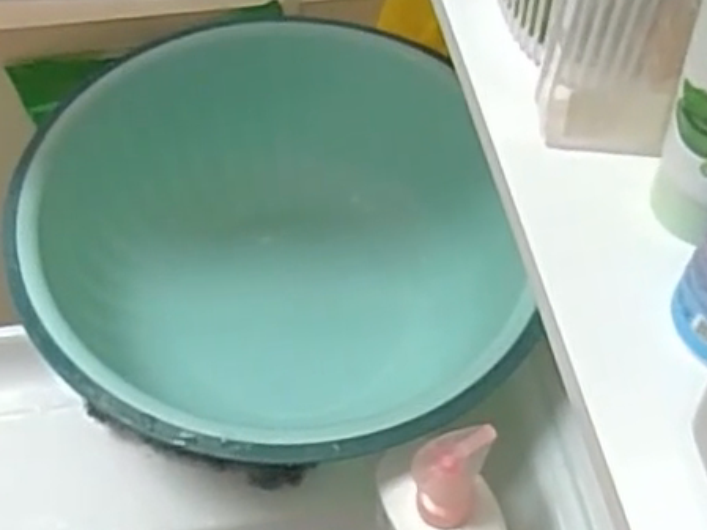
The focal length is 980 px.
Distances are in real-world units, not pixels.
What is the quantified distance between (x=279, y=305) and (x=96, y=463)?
167 millimetres

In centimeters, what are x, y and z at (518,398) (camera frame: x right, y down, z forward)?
(11.0, 8.7, 66.2)

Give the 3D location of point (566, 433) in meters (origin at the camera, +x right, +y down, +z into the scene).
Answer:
(0.135, 0.105, 0.633)

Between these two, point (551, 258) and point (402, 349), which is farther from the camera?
point (402, 349)

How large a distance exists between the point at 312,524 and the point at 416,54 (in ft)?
1.113

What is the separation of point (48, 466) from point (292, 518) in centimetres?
17.8

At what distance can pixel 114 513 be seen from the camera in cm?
71.0

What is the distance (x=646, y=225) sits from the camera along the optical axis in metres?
0.384

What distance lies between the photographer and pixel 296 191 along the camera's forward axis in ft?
2.459

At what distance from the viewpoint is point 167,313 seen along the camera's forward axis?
71.6 centimetres

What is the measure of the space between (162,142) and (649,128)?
1.388ft

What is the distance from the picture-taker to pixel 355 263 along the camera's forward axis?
2.430 feet

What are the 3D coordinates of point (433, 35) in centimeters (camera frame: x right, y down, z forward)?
(6.0, -17.1, 71.3)

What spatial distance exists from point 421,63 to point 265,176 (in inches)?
5.75

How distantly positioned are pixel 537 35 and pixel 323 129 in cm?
33.6

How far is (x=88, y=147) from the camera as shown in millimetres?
675

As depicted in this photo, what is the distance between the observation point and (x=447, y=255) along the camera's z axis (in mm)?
735

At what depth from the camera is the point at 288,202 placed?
0.750 m

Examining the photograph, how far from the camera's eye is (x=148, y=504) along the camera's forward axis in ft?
2.316

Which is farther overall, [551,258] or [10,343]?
[10,343]
